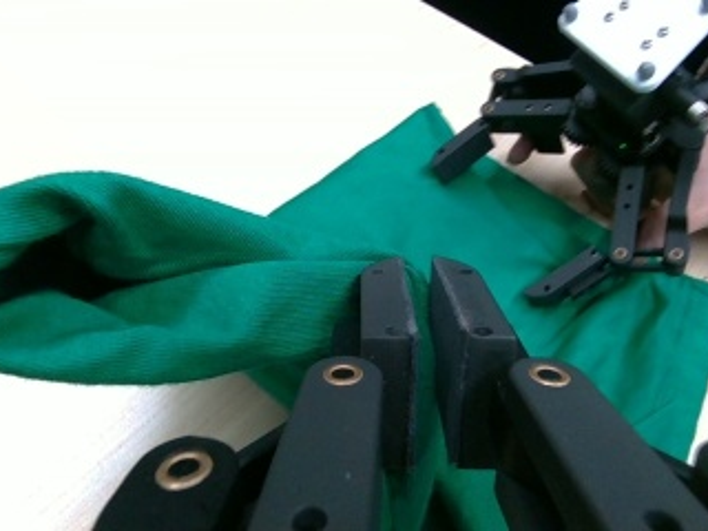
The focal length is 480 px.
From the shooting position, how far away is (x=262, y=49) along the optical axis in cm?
35.4

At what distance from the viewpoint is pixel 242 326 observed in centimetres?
9.8

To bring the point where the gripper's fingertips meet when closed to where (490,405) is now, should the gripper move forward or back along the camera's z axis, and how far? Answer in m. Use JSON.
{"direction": "back", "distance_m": 0.035}

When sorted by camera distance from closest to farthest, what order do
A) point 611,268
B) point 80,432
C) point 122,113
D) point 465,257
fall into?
point 80,432 < point 611,268 < point 465,257 < point 122,113

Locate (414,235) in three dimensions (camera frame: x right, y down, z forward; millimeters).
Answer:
(34, -16, 261)

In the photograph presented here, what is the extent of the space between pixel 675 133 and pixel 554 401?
0.210 m

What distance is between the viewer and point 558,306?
0.244 m

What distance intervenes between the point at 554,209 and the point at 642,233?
6.5 centimetres

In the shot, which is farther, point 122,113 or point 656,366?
point 122,113

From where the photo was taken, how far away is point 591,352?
231 millimetres

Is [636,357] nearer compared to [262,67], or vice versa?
[636,357]

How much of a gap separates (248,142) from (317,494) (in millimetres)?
264

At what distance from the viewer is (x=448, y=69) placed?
0.391 m

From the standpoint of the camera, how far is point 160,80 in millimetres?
308

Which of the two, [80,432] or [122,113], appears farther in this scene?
[122,113]

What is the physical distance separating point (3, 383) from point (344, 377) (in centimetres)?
16.7

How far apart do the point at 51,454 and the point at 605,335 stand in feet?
0.800

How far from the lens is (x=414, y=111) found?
1.070 ft

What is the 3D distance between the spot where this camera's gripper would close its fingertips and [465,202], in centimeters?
18.6

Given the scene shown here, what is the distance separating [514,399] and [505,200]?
0.244 meters

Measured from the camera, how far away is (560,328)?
0.237 meters

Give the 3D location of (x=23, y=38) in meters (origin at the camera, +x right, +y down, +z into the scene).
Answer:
(-0.208, -0.143, 0.309)

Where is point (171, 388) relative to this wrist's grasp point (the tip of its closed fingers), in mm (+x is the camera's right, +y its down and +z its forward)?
(-84, 40, 75)

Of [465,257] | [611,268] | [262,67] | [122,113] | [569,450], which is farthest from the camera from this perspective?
[262,67]

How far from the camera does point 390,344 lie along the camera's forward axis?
0.077 m

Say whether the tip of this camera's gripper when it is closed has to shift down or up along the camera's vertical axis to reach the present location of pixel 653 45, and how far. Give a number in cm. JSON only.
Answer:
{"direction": "up", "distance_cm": 9.4}

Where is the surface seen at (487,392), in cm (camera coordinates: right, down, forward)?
(2.2, 2.1, 7.8)
